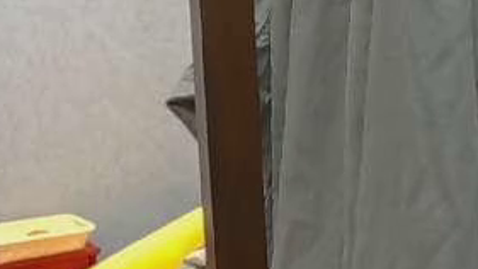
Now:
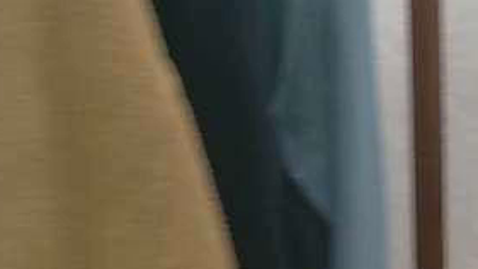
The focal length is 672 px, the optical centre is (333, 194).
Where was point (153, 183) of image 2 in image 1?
out of view
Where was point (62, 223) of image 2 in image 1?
out of view
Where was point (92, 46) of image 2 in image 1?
out of view
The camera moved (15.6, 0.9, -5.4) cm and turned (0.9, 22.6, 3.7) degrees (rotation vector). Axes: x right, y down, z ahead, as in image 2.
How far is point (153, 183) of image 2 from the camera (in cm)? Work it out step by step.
Match in image 1: out of view, so can't triangulate
Depth by eye ~ 34.9 cm
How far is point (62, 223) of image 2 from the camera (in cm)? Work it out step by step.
Match in image 1: out of view, so can't triangulate
Depth by eye ~ 34.2 cm
